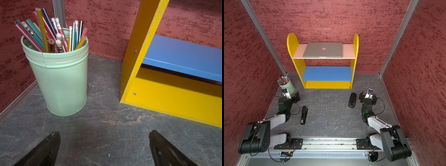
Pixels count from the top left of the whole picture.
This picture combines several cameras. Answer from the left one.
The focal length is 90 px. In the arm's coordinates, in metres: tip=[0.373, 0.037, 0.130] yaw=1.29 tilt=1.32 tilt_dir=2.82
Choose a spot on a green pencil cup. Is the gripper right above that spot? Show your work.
Green pencil cup: at (64, 80)
Spot straight below the gripper: (93, 163)
Error right in the picture ~ -0.068 m
Error up in the picture ~ 0.083 m
Picture right, in the arm's axes = (cos(yaw), sin(yaw)) = (cos(1.29), sin(1.29)) = (0.277, 0.961)
Picture up, in the arm's axes = (-sin(yaw), cos(yaw)) = (-0.961, 0.277)
Move = error right * picture right + error up * picture up = -0.068 * (0.277, 0.961) + 0.083 * (-0.961, 0.277) = (-0.099, -0.042) m
Goal = tip + move = (0.373, 0.037) + (-0.099, -0.042) = (0.274, -0.005) m
Distance to move = sqrt((-0.099)**2 + (-0.042)**2) = 0.108 m
Lined up (within 0.02 m)? 0.108 >= 0.02, so no
